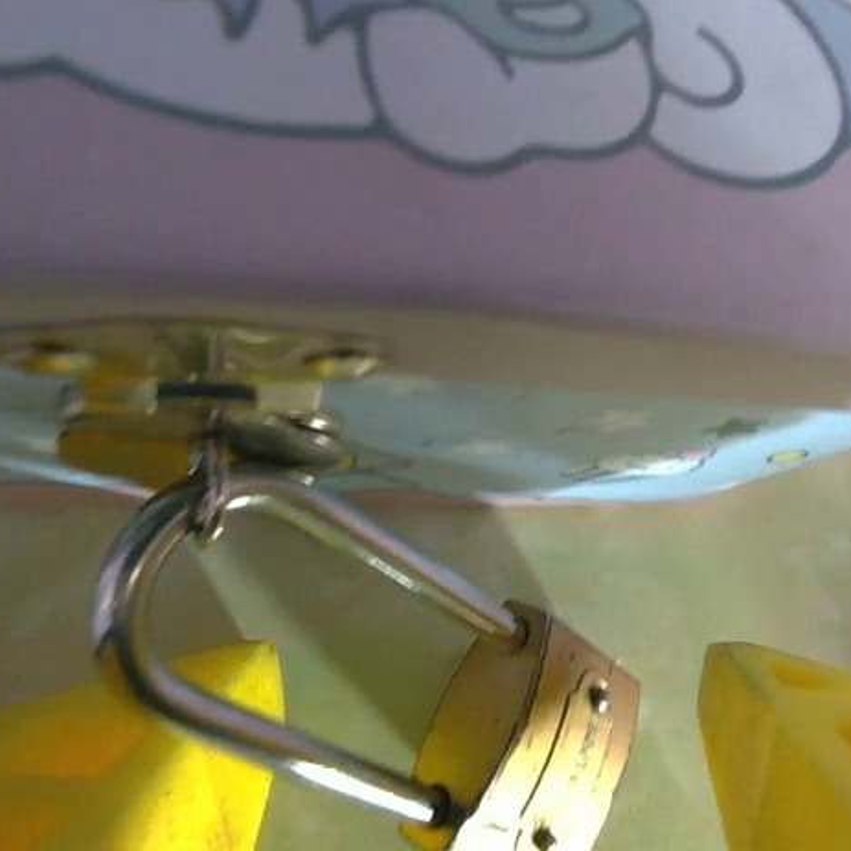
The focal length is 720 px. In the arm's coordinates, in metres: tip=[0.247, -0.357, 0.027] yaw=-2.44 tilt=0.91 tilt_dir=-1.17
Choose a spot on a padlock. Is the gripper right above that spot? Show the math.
Padlock: pixel (524, 750)
Spot straight below the gripper: (489, 635)
Offset right in the picture ≈ 0.000 m
Offset up in the picture ≈ -0.012 m
Picture right, in the arm's axes = (cos(yaw), sin(yaw)) = (cos(-2.44), sin(-2.44)) = (-0.764, -0.645)
Picture up, in the arm's axes = (-sin(yaw), cos(yaw)) = (0.645, -0.764)
Move = offset right × picture right + offset up × picture up = 0.000 × (-0.764, -0.645) + (-0.012) × (0.645, -0.764) = (-0.008, 0.009) m
New position = tip + move = (0.247, -0.357) + (-0.008, 0.009) = (0.239, -0.348) m
Distance to move = √((-0.008)² + 0.009²) = 0.012 m
Lined up (within 0.02 m)? 0.012 < 0.02, so yes
